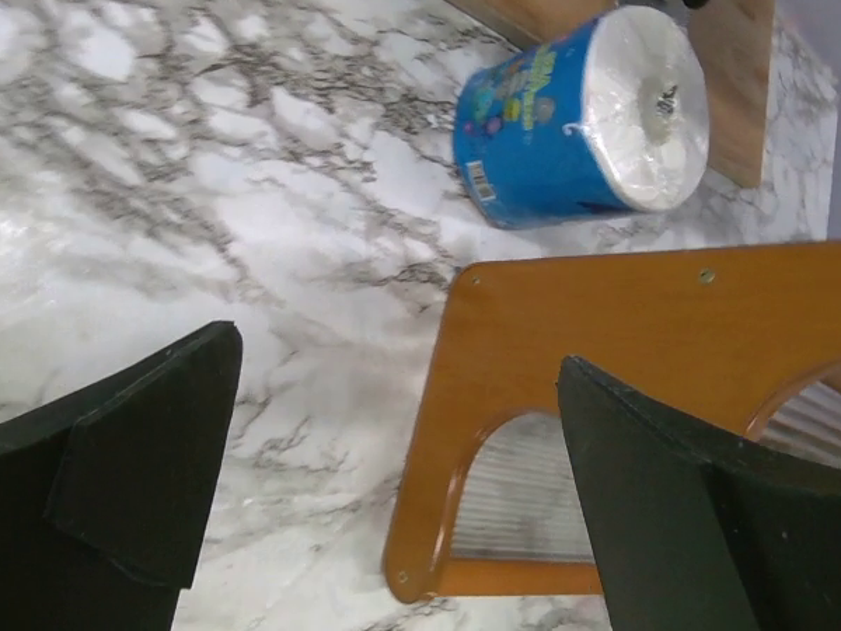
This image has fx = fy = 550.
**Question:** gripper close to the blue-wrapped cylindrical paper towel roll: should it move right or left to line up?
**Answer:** right

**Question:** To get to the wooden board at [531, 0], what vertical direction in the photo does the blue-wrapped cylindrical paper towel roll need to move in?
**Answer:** up

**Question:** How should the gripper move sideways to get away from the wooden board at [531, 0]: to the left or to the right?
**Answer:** left

